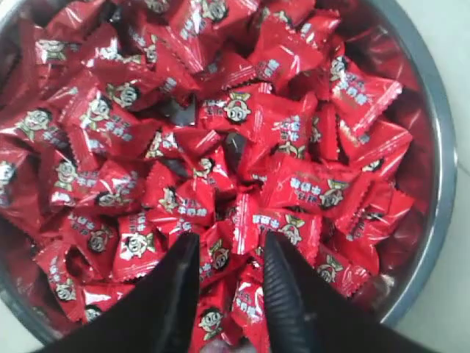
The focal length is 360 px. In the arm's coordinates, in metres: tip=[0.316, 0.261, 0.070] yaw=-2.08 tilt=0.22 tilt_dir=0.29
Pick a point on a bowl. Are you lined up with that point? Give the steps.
Bowl: at (384, 42)
Spot straight below the gripper: (250, 200)
Error right in the picture ≈ 0.055 m
Error up in the picture ≈ 0.075 m
Picture right, in the arm's axes = (cos(yaw), sin(yaw)) = (cos(-2.08), sin(-2.08)) = (-0.487, -0.873)
Picture up, in the arm's axes = (-sin(yaw), cos(yaw)) = (0.873, -0.487)
Move = error right * picture right + error up * picture up = 0.055 * (-0.487, -0.873) + 0.075 * (0.873, -0.487) = (0.039, -0.085) m
Target = tip + move = (0.316, 0.261) + (0.039, -0.085) = (0.355, 0.176) m
Length of the move = sqrt(0.039^2 + (-0.085)^2) = 0.094 m
Lined up (within 0.02 m)? 0.094 >= 0.02, so no
